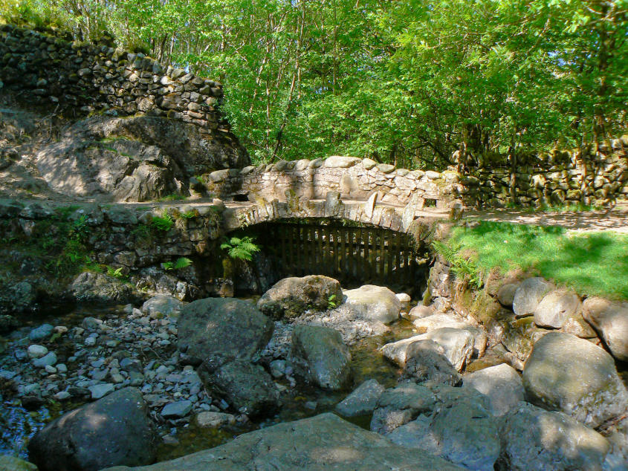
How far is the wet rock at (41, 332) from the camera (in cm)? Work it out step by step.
Edges: (29, 338), (53, 326)
True size ≈ 36.0 cm
Apparent size = √((53 - 29)² + (338 - 326)²) = 27 px
Focal length ≈ 420 px
Depth = focal length × true size / apparent size = 420 × 36.0 / 27 = 560.0 cm
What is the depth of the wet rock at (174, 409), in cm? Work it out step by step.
Edges: (160, 412), (192, 407)
True size ≈ 32.6 cm
Apparent size = √((192 - 160)² + (412 - 407)²) = 32 px
Depth = focal length × true size / apparent size = 420 × 32.6 / 32 = 427.9 cm
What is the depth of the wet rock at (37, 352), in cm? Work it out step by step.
Edges: (27, 351), (48, 351)
True size ≈ 25.1 cm
Apparent size = 48 - 27 = 21 px
Depth = focal length × true size / apparent size = 420 × 25.1 / 21 = 502.0 cm
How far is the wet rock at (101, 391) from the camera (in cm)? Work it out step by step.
Edges: (90, 393), (114, 386)
True size ≈ 26.9 cm
Apparent size = √((114 - 90)² + (393 - 386)²) = 25 px
Depth = focal length × true size / apparent size = 420 × 26.9 / 25 = 451.9 cm
